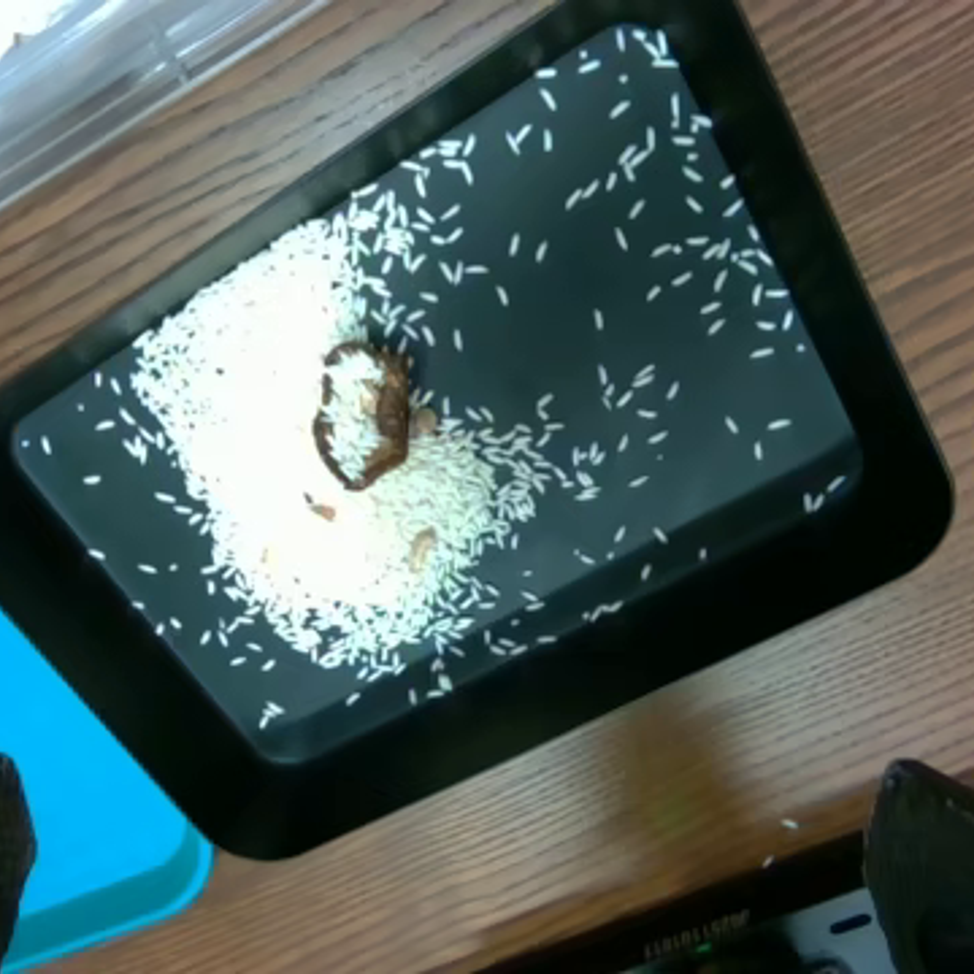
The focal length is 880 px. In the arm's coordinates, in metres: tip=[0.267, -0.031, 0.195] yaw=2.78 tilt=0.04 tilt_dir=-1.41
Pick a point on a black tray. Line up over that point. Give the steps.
Black tray: pixel (761, 564)
Spot straight below the gripper: (462, 354)
Error right in the picture ≈ 0.102 m
Error up in the picture ≈ -0.069 m
Picture right, in the arm's axes = (cos(yaw), sin(yaw)) = (cos(2.78), sin(2.78)) = (-0.935, 0.354)
Picture up, in the arm's axes = (-sin(yaw), cos(yaw)) = (-0.354, -0.935)
Move = error right * picture right + error up * picture up = 0.102 * (-0.935, 0.354) + (-0.069) * (-0.354, -0.935) = (-0.071, 0.101) m
Target = tip + move = (0.267, -0.031) + (-0.071, 0.101) = (0.196, 0.070) m
Length of the move = sqrt((-0.071)^2 + 0.101^2) = 0.123 m
Lined up to begin with (within 0.02 m)? 0.123 >= 0.02, so no
